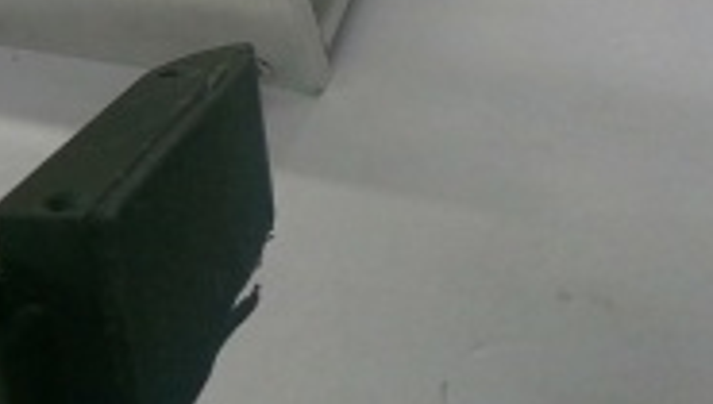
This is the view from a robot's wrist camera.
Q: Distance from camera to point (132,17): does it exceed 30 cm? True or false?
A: False
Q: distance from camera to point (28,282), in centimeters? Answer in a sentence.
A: Seen from the camera, point (28,282) lies at a depth of 7.5 cm.
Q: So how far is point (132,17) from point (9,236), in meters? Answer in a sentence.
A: The distance separating point (132,17) and point (9,236) is roughly 0.117 m.
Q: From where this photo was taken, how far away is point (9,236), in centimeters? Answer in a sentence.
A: Point (9,236) sits 7.4 cm from the camera.
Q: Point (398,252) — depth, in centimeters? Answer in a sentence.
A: From the lens, point (398,252) is about 16.3 cm away.
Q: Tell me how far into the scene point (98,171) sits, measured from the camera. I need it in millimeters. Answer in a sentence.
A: The estimated depth of point (98,171) from the camera is 78 mm.
